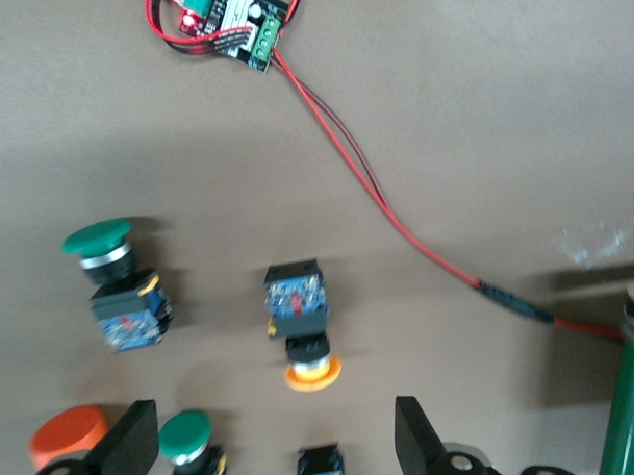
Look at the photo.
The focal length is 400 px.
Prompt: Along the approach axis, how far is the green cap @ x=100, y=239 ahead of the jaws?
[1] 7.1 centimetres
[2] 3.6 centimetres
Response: 1

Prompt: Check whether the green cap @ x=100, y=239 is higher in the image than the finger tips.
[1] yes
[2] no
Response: 1

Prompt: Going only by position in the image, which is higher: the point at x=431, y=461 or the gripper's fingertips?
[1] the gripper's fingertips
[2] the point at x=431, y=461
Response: 1

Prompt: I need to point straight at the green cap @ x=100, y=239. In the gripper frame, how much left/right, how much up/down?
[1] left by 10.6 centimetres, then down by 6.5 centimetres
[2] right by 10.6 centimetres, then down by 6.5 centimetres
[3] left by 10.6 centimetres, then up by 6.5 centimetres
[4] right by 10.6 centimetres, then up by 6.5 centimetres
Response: 3

